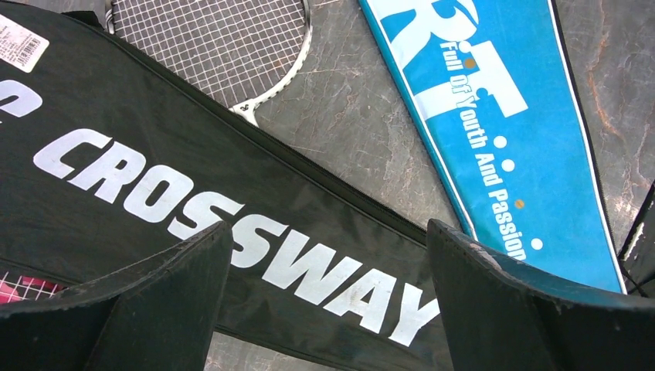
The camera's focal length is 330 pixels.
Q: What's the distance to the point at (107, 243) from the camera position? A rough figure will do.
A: ~265 mm
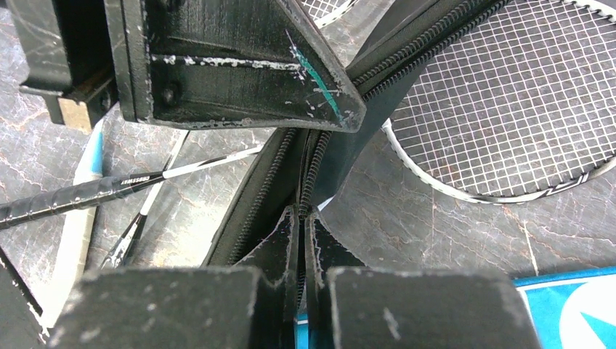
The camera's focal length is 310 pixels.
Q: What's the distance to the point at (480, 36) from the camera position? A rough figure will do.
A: ~307 mm
